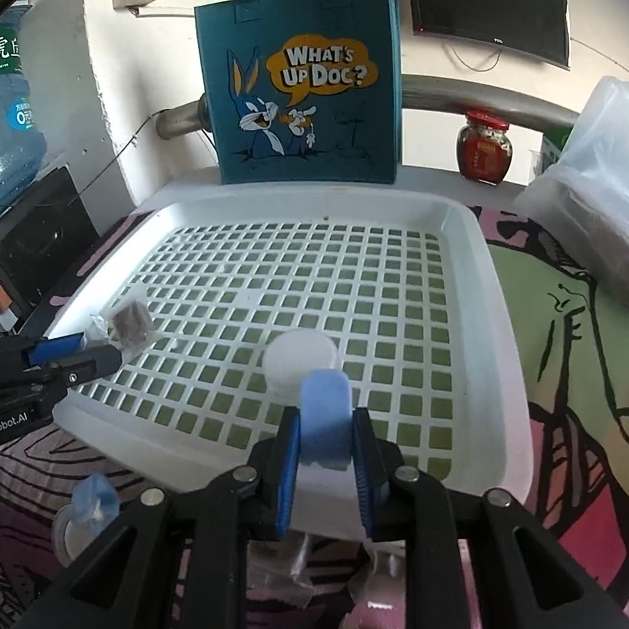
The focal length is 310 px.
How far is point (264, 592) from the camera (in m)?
0.098
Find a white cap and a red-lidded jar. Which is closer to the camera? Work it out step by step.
White cap: pixel (300, 351), depth: about 15.4 cm
Red-lidded jar: pixel (483, 142), depth: about 31.1 cm
Comparison: 15.4 < 31.1
Answer: white cap
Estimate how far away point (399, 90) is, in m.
0.266
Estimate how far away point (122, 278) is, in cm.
23.5
